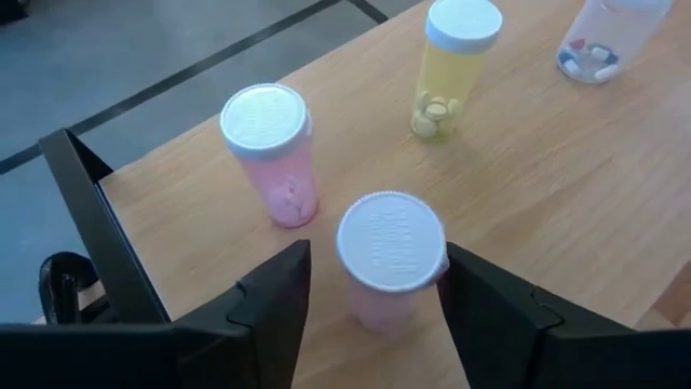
To put the yellow-green bottle near (464,21) dead centre, is aiming the camera a bit more to the right the correct fix?
yes
If a robot mixed up left and right and fetched what it thought was the right one of the small pink bottle near (265,113) and the white cap near (390,236) in this image, which would it bring, the small pink bottle near (265,113) or the white cap near (390,236)?
the small pink bottle
If a caption for this image read 'the small pink bottle near (265,113) is on the left, the yellow-green bottle near (464,21) is on the right', would the caption contain an error?
no
